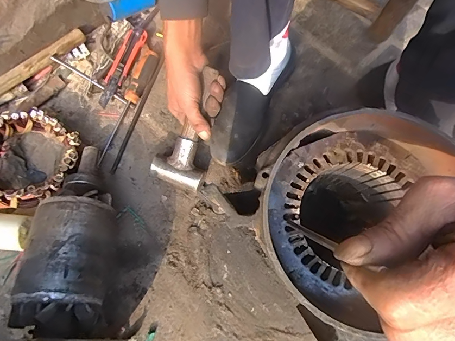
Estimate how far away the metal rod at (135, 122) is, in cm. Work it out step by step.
Edges: (161, 58), (110, 173)
Real size parallel to the image plane ≈ 23.8 cm
Size in the image = √((161 - 110)² + (173 - 58)²) = 126 px
Focal length ≈ 310 px
Depth = focal length × real size / size in the image = 310 × 23.8 / 126 = 58.6 cm
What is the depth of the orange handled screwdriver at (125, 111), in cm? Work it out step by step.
Edges: (150, 49), (101, 165)
Real size parallel to the image plane ≈ 23.6 cm
Size in the image = √((150 - 101)² + (165 - 49)²) = 126 px
Depth = focal length × real size / size in the image = 310 × 23.6 / 126 = 58.1 cm
